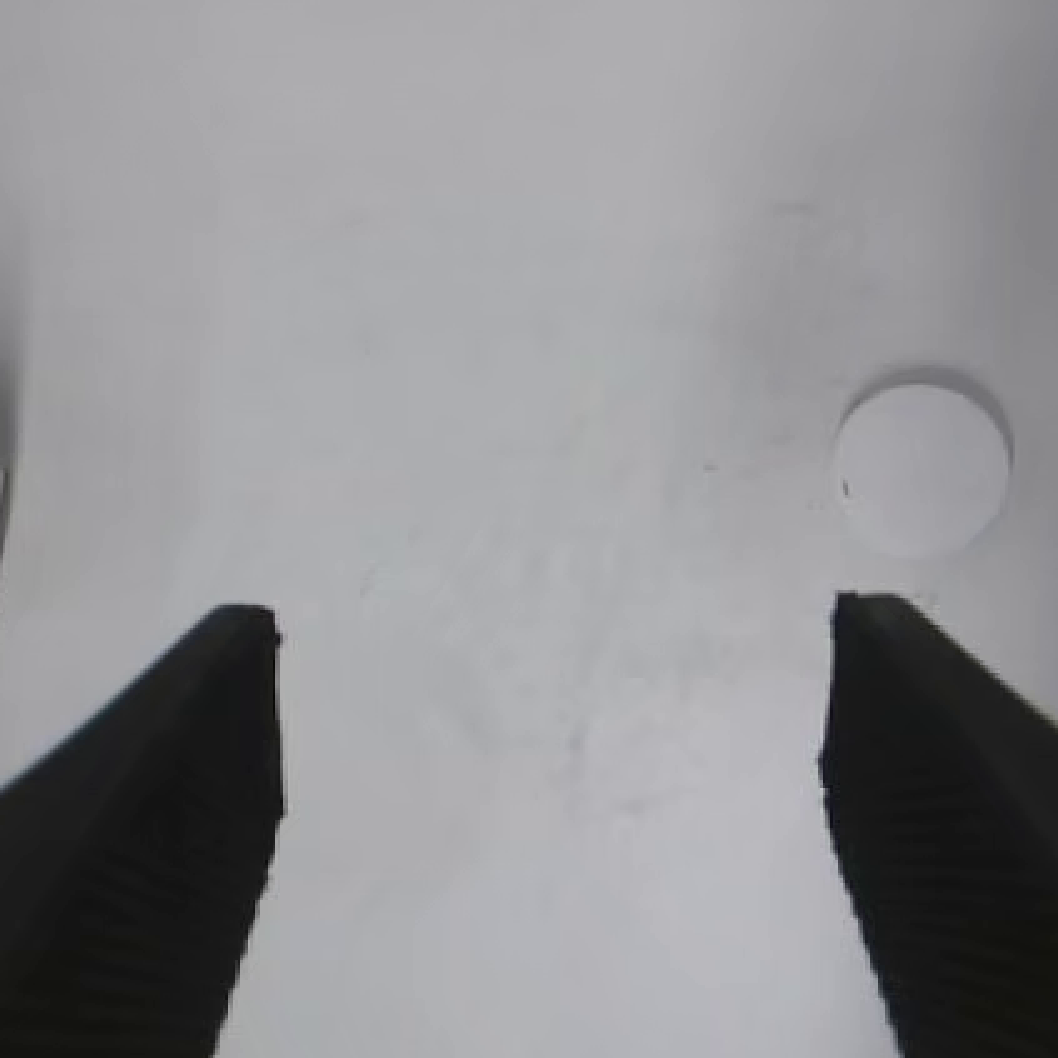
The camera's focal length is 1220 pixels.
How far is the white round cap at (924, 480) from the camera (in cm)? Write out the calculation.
Physical span ~ 4.0 cm
Opposite edges: (924, 381), (924, 556)
Span in pixels = 556 - 381 = 175 px
Depth = focal length * physical span / span in pixels = 1220 * 4.0 / 175 = 27.9 cm
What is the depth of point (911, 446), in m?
0.279
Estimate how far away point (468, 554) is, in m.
0.311
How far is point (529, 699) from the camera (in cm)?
30.7
